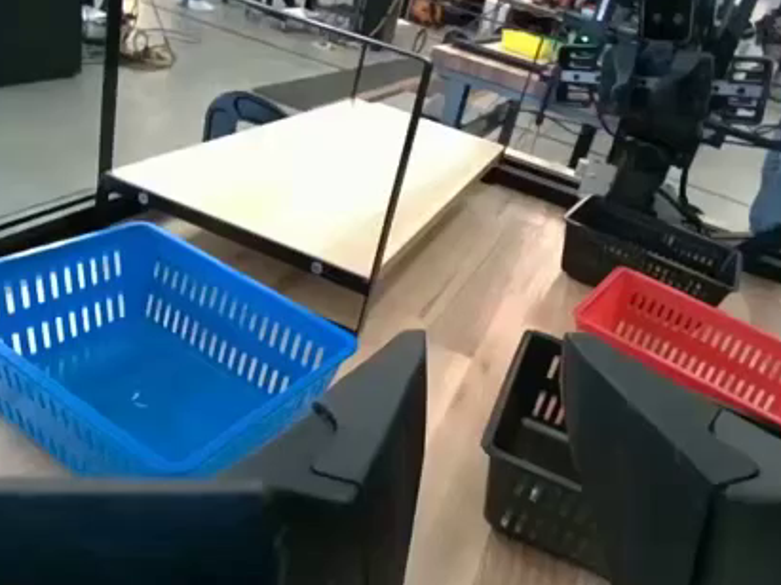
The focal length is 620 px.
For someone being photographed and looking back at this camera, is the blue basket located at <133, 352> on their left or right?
Right
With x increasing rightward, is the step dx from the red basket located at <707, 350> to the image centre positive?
No
